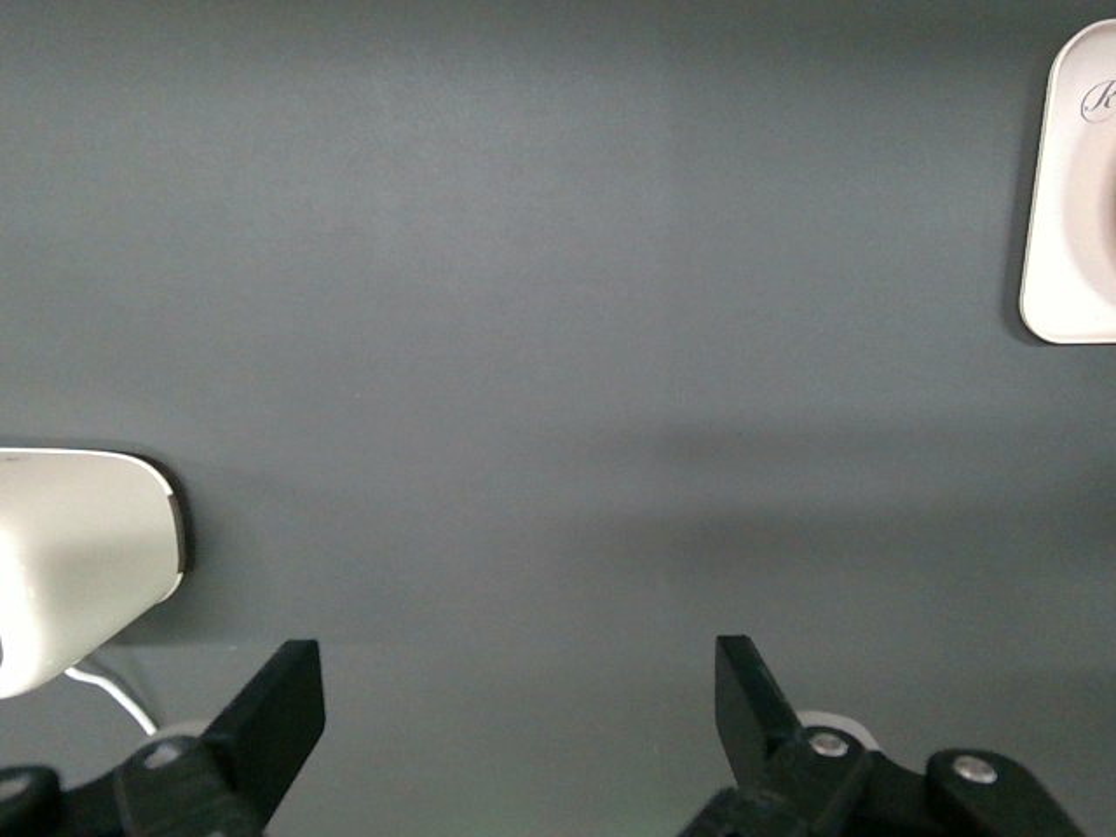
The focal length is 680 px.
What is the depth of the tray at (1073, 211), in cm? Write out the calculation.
Actual size ~ 20.9 cm
Edges: (1067, 42), (1067, 342)
Apparent size = 342 - 42 = 300 px
Distance from the camera = focal length * actual size / apparent size = 680 * 20.9 / 300 = 47.4 cm
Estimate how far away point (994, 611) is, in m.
0.565
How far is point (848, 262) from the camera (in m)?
0.508
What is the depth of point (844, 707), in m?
0.591
